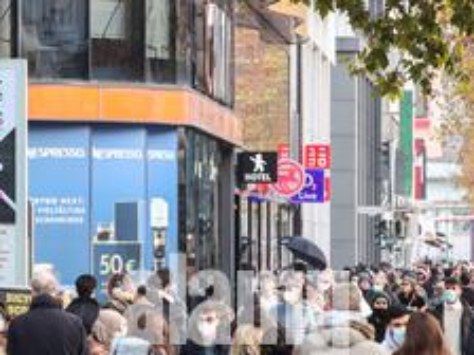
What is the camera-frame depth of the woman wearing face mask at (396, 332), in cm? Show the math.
Edge pixels: (401, 305), (390, 354)
Actual span parallel to the image plane ≈ 41.0 cm
Span in pixels = sqrt((401 - 390)^2 + (354 - 305)^2) = 50 px
Focal length ≈ 2590 px
Depth = focal length * actual span / span in pixels = 2590 * 41.0 / 50 = 2123.8 cm
